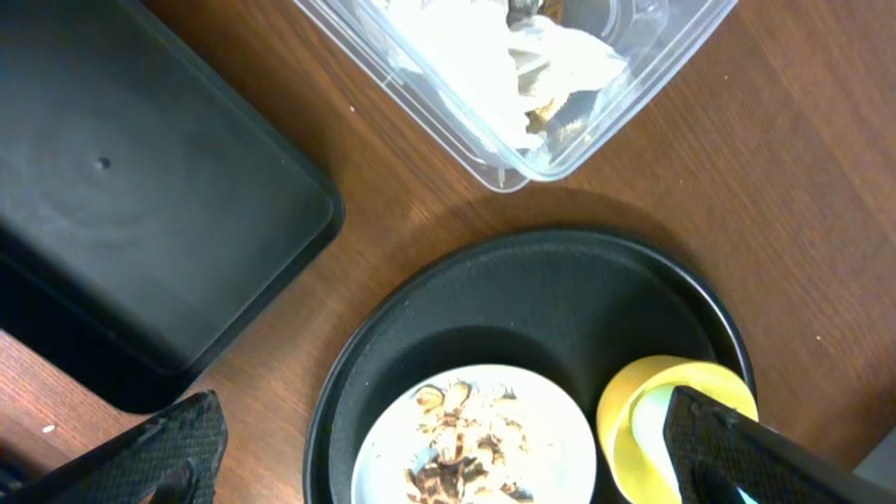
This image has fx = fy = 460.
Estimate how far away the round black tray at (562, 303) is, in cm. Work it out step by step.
Physical size ≈ 30.4 cm
Edge pixels: (320, 399), (710, 291)
Size in pixels = √((710 - 320)² + (399 - 291)²) = 405 px
Distance from the camera = focal length · physical size / size in pixels = 460 · 30.4 / 405 = 34.5 cm
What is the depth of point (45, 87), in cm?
27.1
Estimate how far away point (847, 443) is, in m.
0.42
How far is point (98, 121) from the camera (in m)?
0.28
